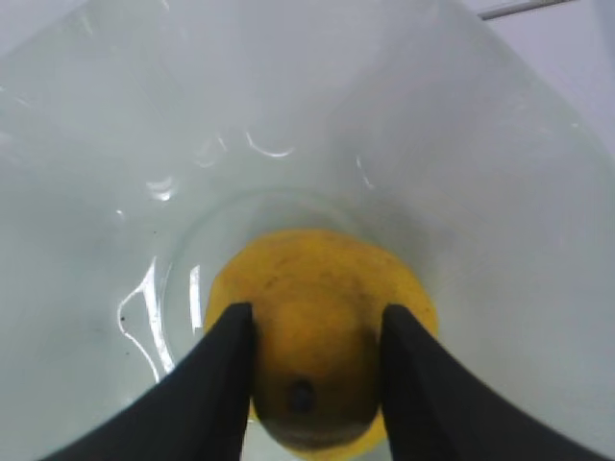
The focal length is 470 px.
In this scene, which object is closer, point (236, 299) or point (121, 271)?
point (236, 299)

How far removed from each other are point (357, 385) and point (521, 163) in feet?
0.332

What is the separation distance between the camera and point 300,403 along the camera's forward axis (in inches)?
3.97

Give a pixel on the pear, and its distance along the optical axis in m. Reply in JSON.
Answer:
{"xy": [317, 318], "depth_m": 0.105}

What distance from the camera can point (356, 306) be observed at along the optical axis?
111mm

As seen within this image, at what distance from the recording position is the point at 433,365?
0.088 m

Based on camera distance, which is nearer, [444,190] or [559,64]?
[444,190]

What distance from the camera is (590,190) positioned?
0.169 meters

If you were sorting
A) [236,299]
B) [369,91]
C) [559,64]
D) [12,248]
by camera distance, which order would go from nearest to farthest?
[236,299], [12,248], [369,91], [559,64]

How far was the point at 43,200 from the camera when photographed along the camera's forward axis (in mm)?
149

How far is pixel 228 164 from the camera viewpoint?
178 millimetres

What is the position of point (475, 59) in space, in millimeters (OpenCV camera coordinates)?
(53, -50, 152)

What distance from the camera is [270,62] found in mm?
160

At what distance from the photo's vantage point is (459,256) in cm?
17.4

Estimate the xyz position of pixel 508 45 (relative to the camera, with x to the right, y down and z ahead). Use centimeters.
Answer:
(8.1, -6.8, 19.3)

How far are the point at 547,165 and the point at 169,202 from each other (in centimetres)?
13.5

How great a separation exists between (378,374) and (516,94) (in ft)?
0.342
